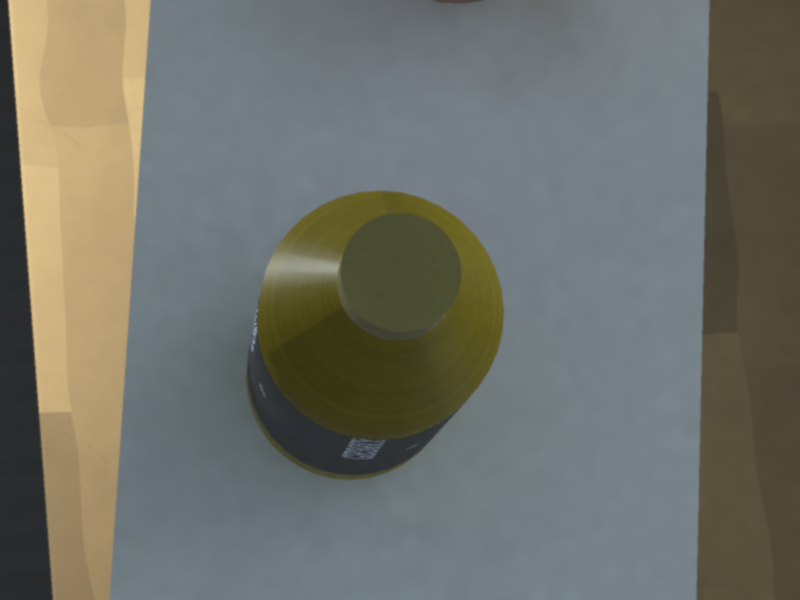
Input: What's the straight distance from the point at column 421, row 454 over to the bottle at column 370, row 333? Reply in plain English.
Output: About 169 mm.
Input: How far from the point at column 394, row 581 is the point at column 717, row 15? Reply in plain English.
Output: Just about 834 mm.
Input: What's the z-distance of the bottle at column 370, row 333 from the camera? Reply in plain English.
Output: The bottle at column 370, row 333 sits about 575 mm away.
Input: How distant is the point at column 193, row 541 from the point at column 6, row 434? Reply in plain English.
Output: 1413 mm
